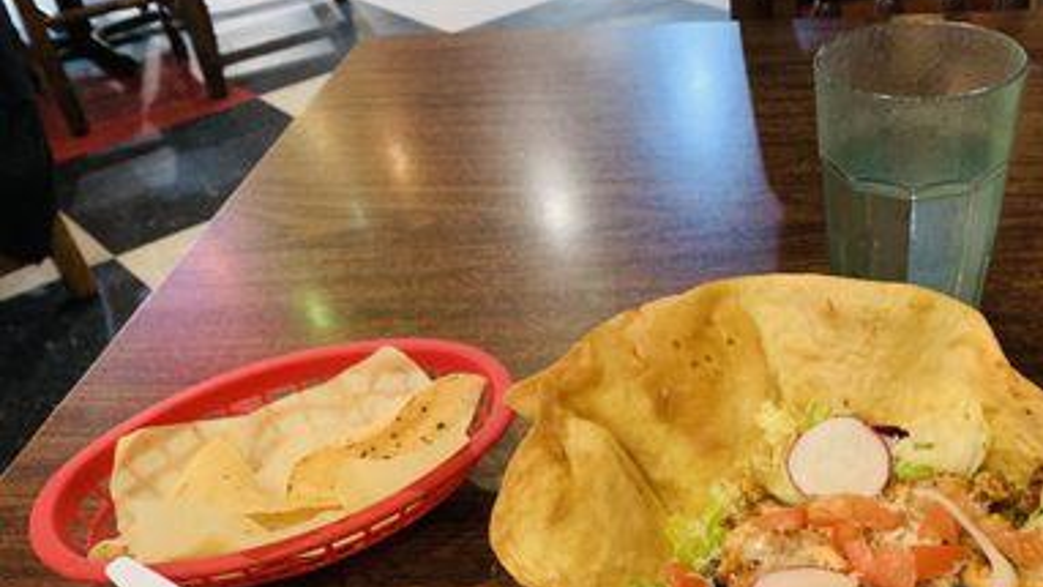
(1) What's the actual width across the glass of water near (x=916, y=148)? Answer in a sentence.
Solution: It measures about 83 mm.
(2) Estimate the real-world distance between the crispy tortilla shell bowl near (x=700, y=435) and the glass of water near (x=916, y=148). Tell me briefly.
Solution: Around 169 mm.
